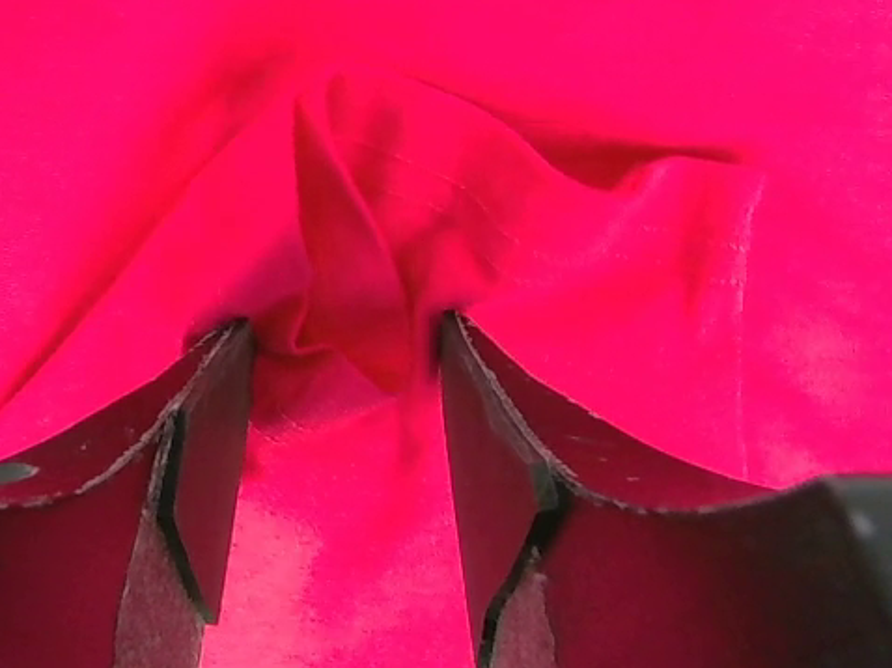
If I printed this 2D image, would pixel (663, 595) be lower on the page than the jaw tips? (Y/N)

Y.

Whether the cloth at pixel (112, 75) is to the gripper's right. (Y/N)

N.

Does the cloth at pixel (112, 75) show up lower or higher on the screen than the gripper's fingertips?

Higher.

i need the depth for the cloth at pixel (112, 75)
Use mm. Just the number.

143

